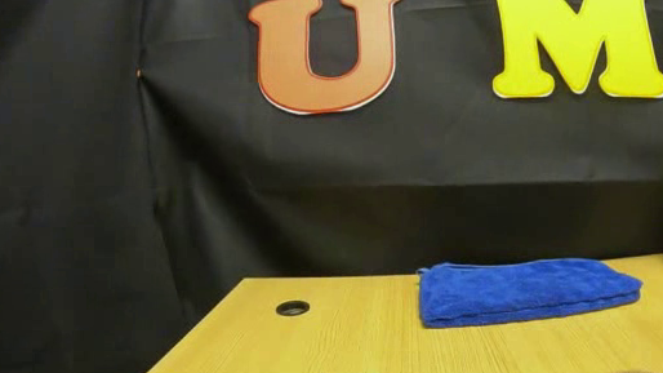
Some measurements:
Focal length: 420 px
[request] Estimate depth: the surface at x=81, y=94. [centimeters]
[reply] 67.5
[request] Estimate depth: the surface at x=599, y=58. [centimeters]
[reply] 59.3
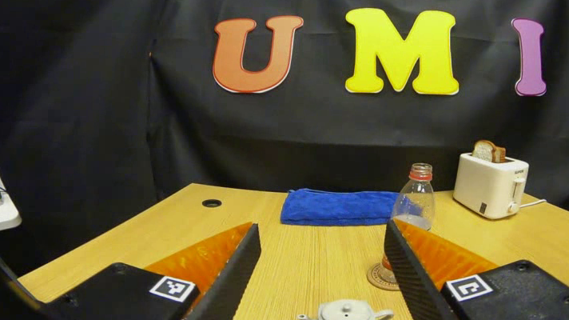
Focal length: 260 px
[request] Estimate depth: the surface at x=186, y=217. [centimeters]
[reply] 56.9
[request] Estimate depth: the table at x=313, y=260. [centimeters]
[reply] 42.6
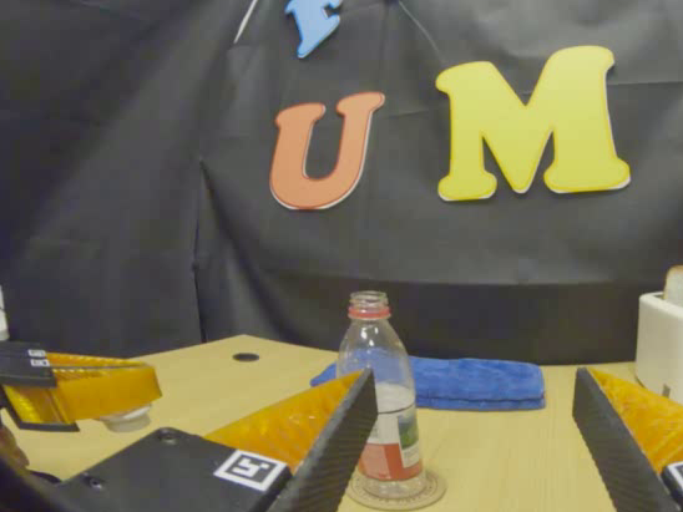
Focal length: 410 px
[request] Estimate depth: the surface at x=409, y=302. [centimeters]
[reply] 78.8
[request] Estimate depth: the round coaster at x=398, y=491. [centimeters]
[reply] 30.1
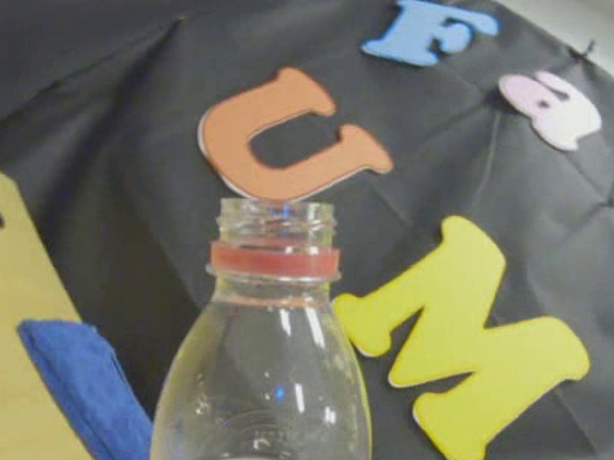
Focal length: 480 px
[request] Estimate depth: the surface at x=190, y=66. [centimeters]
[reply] 98.2
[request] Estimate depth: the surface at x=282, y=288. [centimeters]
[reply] 10.0
